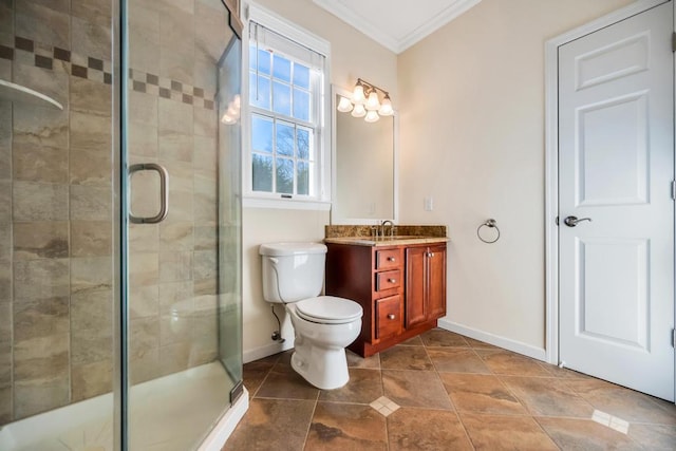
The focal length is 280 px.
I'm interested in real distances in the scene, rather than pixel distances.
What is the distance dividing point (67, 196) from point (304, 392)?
148 cm

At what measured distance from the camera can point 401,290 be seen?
6.53 ft

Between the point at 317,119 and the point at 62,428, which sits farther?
the point at 317,119

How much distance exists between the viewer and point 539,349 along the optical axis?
1.84 meters

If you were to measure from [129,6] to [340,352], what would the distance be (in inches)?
75.1

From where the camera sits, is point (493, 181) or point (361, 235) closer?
point (493, 181)

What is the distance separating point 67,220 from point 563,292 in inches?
107

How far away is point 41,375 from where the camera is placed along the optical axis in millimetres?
1216

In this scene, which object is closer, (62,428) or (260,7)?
(62,428)

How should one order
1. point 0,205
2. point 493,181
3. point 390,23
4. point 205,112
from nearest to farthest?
point 0,205
point 205,112
point 493,181
point 390,23

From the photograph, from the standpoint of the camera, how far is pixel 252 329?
6.05 feet

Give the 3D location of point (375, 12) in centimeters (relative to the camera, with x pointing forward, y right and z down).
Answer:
(229, 31, -176)

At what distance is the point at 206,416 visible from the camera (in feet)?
3.87

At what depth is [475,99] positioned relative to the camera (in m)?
2.15

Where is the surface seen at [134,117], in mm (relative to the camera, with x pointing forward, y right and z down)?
(1314, -966, -512)

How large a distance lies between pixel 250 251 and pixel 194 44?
4.03 ft

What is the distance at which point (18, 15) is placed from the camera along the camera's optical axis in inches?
45.2

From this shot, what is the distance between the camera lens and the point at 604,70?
5.19 feet

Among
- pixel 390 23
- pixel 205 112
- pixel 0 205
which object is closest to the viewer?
pixel 0 205

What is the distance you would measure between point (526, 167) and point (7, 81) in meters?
2.74

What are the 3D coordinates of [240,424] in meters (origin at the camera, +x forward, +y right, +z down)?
(1.26, -0.44, 0.90)

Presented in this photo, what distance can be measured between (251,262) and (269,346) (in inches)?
23.8

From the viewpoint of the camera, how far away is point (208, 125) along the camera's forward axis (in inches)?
62.4
